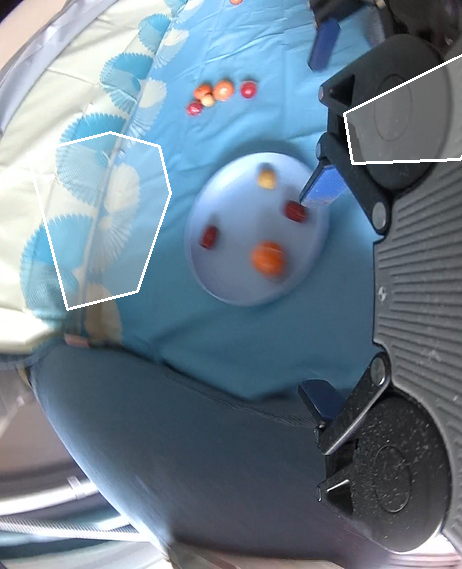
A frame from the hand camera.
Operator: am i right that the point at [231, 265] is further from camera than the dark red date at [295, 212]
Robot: Yes
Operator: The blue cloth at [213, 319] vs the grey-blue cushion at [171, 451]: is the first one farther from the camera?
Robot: Yes
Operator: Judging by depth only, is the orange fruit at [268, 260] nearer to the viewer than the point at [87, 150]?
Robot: Yes
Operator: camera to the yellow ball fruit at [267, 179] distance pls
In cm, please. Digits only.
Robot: 31.4
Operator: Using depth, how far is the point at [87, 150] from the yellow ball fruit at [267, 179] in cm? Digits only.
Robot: 50.0
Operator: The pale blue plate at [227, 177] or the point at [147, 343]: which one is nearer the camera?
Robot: pale blue plate at [227, 177]
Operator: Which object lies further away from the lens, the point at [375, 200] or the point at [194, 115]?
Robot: point at [194, 115]
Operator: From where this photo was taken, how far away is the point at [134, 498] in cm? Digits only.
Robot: 19.1
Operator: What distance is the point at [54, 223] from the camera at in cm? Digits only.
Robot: 47.9
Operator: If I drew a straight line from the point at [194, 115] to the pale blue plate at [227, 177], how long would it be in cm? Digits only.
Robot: 21.5
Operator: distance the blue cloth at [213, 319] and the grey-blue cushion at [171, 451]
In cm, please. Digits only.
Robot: 18.9
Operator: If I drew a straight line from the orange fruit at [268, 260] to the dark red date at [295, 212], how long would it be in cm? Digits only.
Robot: 6.5
